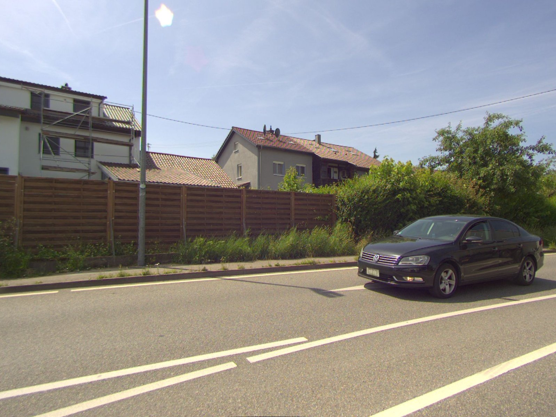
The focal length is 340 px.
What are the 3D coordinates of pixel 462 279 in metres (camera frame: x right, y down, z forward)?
(3.46, 1.28, 6.51)

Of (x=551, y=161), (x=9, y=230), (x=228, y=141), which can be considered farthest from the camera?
(x=228, y=141)

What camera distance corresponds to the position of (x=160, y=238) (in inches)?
361

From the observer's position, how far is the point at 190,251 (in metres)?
9.03

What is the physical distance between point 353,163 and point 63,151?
25.7 m

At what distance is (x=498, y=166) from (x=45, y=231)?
1799 cm

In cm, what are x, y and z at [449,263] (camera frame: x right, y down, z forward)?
(320, 98, 647)

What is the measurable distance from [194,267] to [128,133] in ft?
64.4

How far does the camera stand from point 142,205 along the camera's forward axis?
8.86 m

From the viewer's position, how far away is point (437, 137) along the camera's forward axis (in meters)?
19.2

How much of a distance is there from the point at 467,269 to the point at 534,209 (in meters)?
14.7

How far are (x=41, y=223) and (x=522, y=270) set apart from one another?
1077cm

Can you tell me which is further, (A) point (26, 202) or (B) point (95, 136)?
(B) point (95, 136)

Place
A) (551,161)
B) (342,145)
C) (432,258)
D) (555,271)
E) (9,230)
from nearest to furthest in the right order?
(432,258), (9,230), (555,271), (551,161), (342,145)

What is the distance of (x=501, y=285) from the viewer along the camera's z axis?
708cm

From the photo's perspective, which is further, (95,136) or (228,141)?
(228,141)

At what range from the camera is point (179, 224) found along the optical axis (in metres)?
9.49

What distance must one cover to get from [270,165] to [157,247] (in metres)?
24.4

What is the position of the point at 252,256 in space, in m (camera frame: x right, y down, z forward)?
(-0.74, 1.33, 9.78)

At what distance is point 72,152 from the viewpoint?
22.1m

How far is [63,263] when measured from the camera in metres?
7.66

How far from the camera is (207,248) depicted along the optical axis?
925 cm
